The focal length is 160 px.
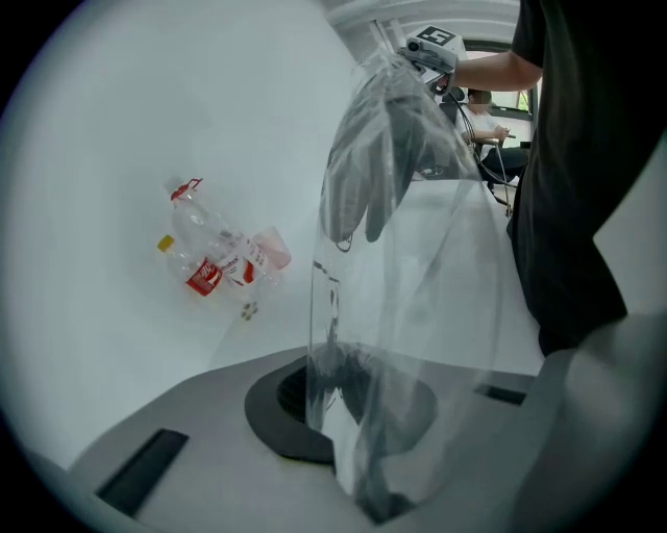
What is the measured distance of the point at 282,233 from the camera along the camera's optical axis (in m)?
0.464

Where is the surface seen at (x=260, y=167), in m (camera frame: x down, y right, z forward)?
(-0.269, -0.202, 0.361)

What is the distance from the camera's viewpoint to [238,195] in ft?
1.056

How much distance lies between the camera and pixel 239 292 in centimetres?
31.1

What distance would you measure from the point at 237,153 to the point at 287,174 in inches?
6.87

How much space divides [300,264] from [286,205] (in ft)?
0.679

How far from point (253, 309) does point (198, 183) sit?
305 millimetres

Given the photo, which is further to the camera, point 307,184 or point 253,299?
point 307,184

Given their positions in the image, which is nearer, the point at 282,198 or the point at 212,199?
the point at 212,199

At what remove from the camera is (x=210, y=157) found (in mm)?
245

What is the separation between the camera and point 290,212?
0.480 meters

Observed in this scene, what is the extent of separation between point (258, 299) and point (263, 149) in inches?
16.13

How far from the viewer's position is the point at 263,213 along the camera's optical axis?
0.392 m

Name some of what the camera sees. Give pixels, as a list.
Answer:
- plastic bag (405, 311)

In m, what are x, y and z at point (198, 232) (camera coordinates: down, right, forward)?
(-0.065, -0.264, 0.246)

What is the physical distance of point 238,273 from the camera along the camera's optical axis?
28.1 centimetres

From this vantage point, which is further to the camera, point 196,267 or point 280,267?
point 280,267

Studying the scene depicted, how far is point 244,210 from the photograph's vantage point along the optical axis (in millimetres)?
344
